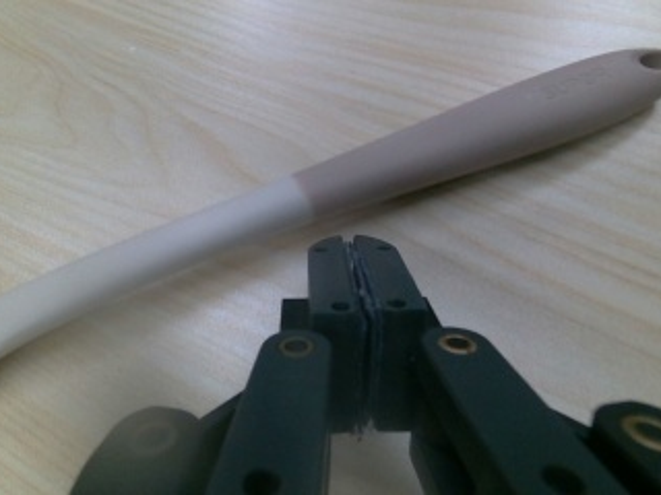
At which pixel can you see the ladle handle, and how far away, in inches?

[451, 141], 5.1 inches

